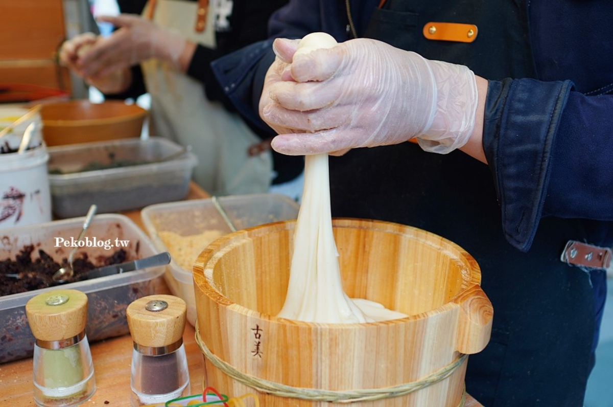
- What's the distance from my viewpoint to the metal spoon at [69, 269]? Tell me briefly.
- 0.820 m from the camera.
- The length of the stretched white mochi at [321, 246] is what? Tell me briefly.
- Maybe 0.243 m.
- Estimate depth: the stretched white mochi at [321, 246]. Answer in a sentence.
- The camera is 0.733 m from the stretched white mochi at [321, 246].
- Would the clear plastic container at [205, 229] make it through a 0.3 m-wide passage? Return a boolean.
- true
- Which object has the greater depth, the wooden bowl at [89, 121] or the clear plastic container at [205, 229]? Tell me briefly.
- The wooden bowl, by depth.
